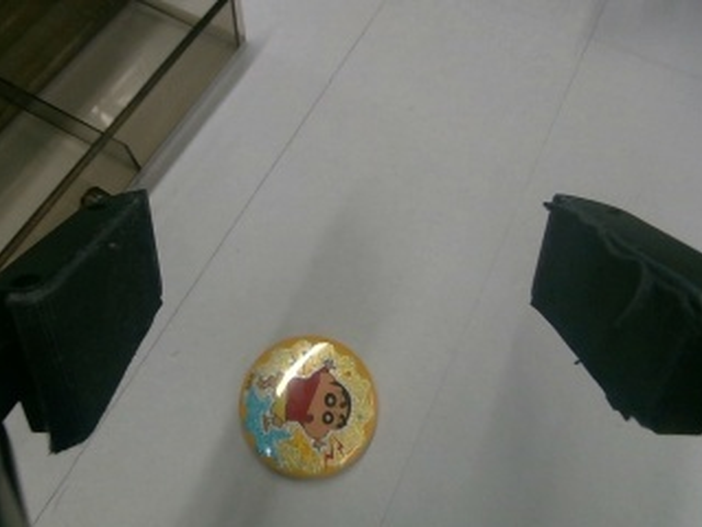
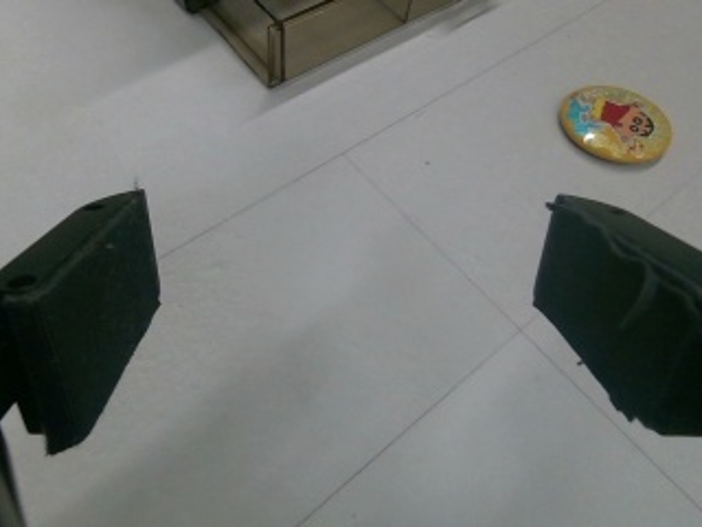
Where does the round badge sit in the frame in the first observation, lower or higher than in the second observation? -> lower
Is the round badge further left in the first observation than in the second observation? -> yes
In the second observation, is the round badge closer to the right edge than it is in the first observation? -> yes
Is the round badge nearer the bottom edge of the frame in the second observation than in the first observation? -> no
